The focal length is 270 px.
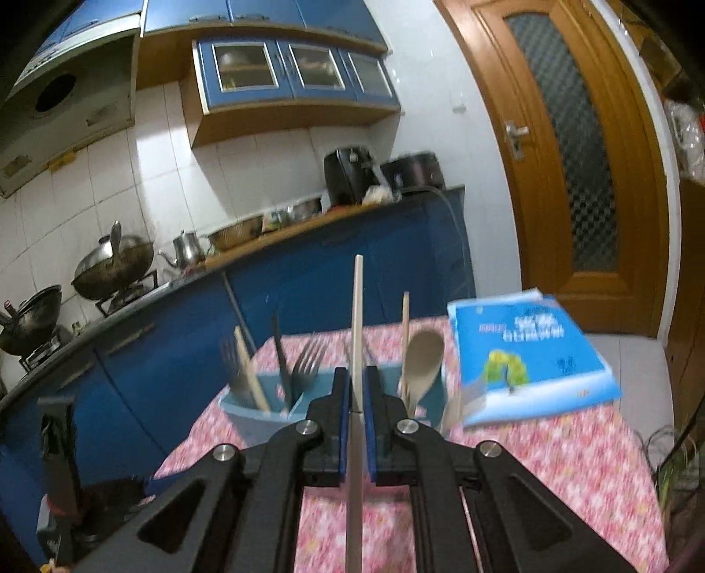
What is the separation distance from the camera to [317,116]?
1.076 metres

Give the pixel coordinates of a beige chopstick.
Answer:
(358, 309)

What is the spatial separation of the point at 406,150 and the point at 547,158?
2.740 feet

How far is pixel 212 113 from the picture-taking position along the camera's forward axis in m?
0.661

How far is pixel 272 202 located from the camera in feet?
3.829

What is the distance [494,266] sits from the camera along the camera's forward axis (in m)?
1.352

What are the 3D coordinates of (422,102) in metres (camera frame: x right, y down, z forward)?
(0.387, -1.139, 1.153)

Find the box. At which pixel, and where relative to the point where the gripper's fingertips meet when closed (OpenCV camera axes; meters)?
[250, 413], offset (-0.082, 0.047, 0.060)

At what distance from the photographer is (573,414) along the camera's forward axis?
0.191 m

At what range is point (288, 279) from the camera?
2.358 feet

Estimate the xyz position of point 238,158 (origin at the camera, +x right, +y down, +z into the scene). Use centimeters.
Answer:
(-52.3, -67.5, 102.0)

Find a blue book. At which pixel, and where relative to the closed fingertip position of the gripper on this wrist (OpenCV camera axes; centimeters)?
(529, 353), offset (22.8, 2.4, 16.6)

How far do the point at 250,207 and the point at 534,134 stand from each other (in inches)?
51.66

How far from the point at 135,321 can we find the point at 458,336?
64.8cm

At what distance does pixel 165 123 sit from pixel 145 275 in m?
0.725

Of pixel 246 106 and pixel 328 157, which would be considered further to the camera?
pixel 328 157

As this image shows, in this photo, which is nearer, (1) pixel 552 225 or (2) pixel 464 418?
(2) pixel 464 418

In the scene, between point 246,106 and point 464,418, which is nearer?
point 464,418

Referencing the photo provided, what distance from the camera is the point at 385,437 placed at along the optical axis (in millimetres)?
76

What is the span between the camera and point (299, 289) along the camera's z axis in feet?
2.441
